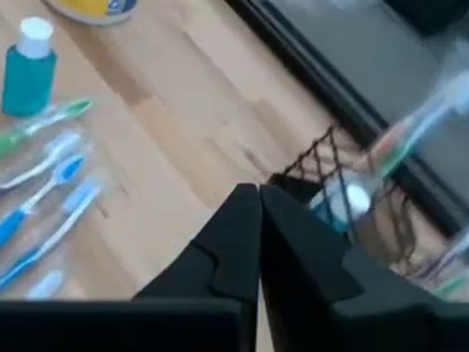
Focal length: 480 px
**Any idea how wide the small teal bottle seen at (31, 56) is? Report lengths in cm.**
3.4 cm

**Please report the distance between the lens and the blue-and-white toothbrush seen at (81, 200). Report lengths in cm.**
36.4 cm

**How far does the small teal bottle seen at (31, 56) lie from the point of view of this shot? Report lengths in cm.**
34.4 cm

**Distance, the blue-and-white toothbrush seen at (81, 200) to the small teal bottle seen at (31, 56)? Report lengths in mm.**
113 mm

